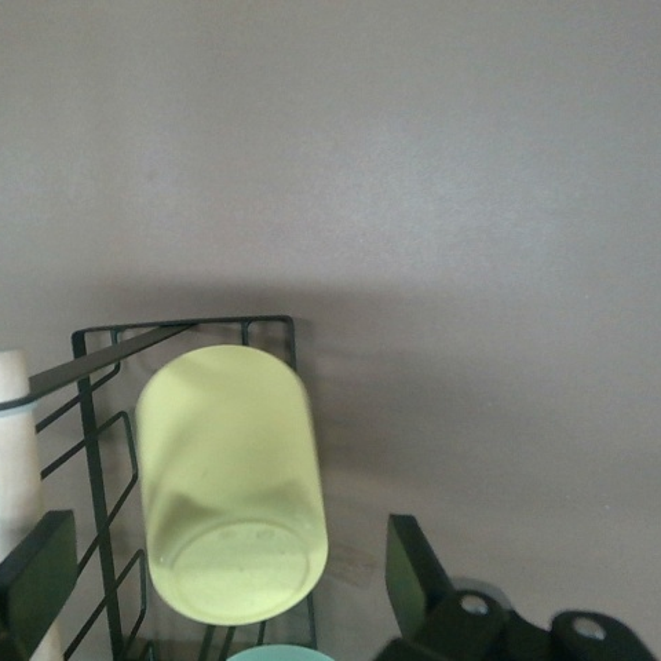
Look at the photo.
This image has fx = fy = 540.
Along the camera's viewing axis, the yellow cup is 16.8 cm out.
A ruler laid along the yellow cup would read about 9.8 cm.
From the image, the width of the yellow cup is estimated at 6.0 cm.
